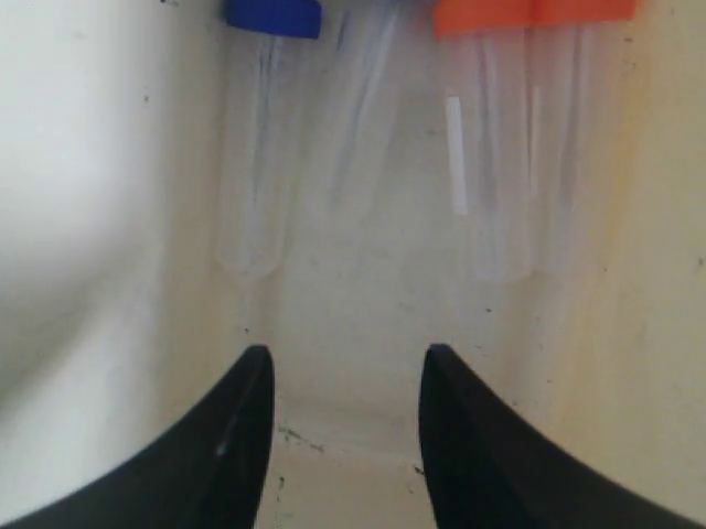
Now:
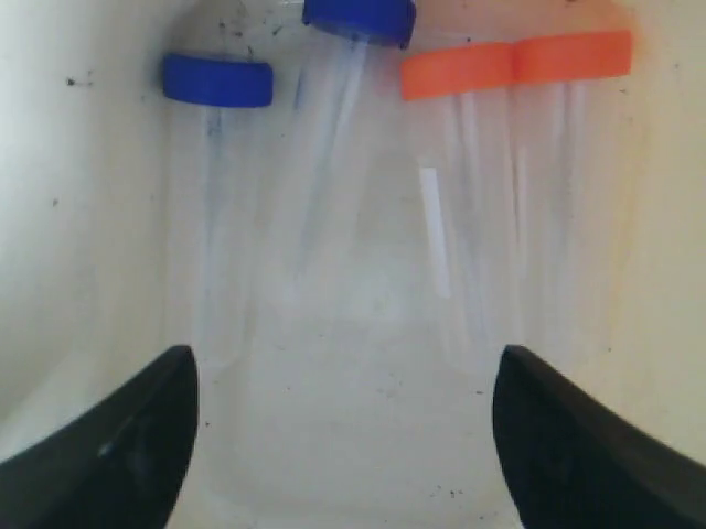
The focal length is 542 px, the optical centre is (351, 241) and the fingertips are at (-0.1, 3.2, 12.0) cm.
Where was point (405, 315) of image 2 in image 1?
[426, 237]
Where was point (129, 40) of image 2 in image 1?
out of view
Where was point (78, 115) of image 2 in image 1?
[165, 30]
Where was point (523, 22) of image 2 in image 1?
out of view
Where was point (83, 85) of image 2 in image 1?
[171, 4]
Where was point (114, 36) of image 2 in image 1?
out of view
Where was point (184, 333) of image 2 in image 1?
[232, 245]
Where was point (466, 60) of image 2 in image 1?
[490, 2]
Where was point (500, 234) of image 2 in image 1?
[513, 165]
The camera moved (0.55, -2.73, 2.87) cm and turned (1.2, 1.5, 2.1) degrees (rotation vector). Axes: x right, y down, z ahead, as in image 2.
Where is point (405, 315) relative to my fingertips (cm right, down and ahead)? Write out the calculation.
In image 1: (426, 237)
Lens distortion: small
Without the rotation = (426, 237) rotated by (-1.2, -1.5, -2.1) degrees = (412, 246)
Disparity in y = 246 - 315 = -69 px
Pixels from centre = 246 - 241 = 5 px
Depth = (focal length * move down - pixels from centre * move ahead) / disparity = (542 * (-2.73) - 5 * 2.87) / (-69) = (-1479.66 - 14.35) / (-69) = -1494.01 / (-69) = 21.7 cm
Right of the camera = (x - centre x) * depth / focal length = (405 - 351) * 21.7 / 542 = 2.2 cm
Down from the camera = (y - centre y) * depth / focal length = (315 - 241) * 21.7 / 542 = 3.0 cm
From the fingertips = (right, down, depth) - fingertips = (2.2, 3.0, 21.7) - (-0.1, 3.2, 12.0) = (2.3, -0.2, 9.7) cm
Would closing now pinch that exact spot? no
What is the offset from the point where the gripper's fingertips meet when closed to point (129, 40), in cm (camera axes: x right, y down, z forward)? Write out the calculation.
In image 1: out of view, so can't triangulate
Depth by eye: about 15.1 cm
Right of the camera = (x - centre x) * depth / focal length = (129 - 351) * 15.1 / 542 = -6.2 cm
Down from the camera = (y - centre y) * depth / focal length = (40 - 241) * 15.1 / 542 = -5.6 cm
From the fingertips = (right, down, depth) - fingertips = (-6.2, -5.6, 15.1) - (-0.1, 3.2, 12.0) = (-6.1, -8.8, 3.1) cm
Would closing now pinch that exact spot? no
